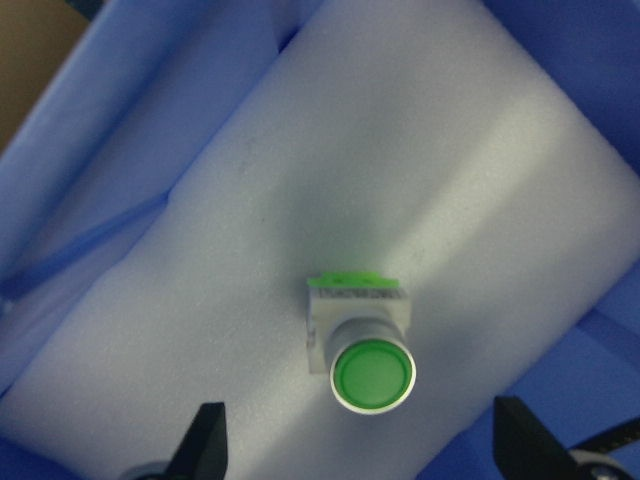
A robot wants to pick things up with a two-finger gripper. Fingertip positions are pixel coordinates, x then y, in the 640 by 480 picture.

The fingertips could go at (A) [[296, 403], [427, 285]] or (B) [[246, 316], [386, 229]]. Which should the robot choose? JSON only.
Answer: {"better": "A", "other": "misses"}

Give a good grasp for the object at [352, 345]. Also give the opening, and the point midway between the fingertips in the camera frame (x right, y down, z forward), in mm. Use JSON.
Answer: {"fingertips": [[336, 402], [372, 263]], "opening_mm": 62, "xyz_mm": [12, 39, 186]}

